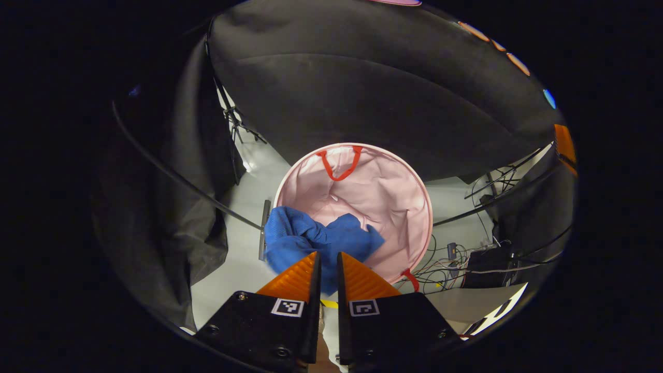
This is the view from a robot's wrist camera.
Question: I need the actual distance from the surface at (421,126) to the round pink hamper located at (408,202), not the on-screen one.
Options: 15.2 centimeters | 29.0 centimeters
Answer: 29.0 centimeters

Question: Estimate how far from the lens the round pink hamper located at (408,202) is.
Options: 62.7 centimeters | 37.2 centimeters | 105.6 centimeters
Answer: 37.2 centimeters

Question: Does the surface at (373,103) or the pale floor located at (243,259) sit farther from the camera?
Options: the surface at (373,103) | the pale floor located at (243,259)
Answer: the pale floor located at (243,259)

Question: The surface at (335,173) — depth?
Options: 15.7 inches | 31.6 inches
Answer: 15.7 inches

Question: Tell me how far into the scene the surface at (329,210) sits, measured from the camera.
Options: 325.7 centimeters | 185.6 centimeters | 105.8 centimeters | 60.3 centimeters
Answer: 60.3 centimeters

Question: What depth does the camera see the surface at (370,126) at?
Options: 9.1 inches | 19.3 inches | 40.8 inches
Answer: 19.3 inches

